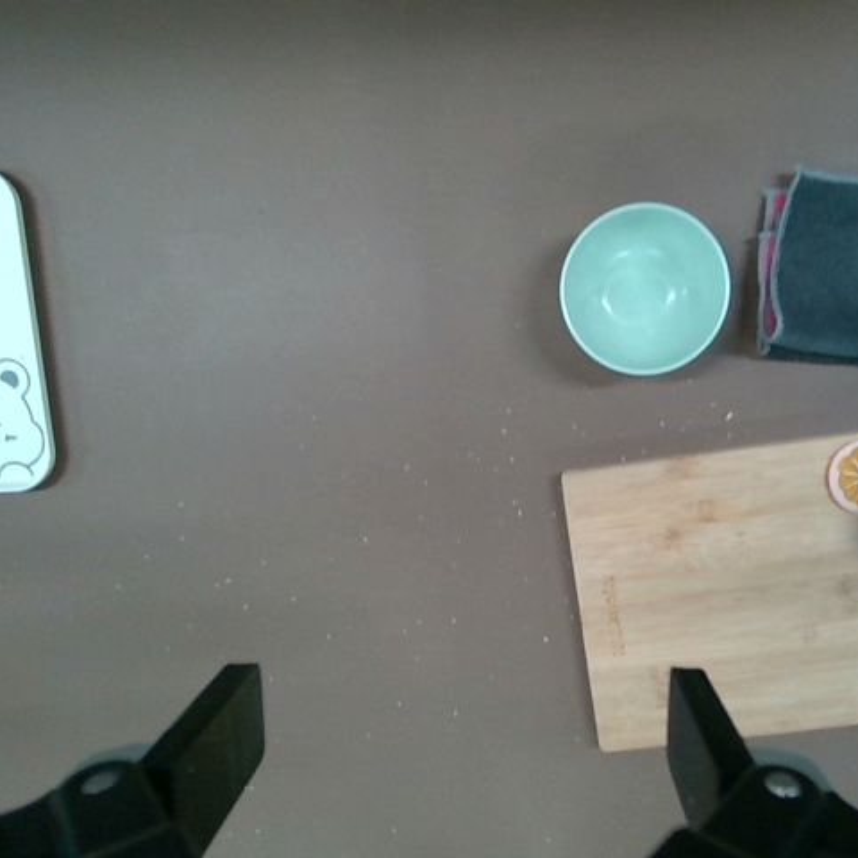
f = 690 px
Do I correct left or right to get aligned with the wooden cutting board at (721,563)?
The answer is right.
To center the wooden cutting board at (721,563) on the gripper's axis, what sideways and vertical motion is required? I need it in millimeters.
Shift 176mm right and 89mm down.
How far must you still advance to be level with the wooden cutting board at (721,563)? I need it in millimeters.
376mm.
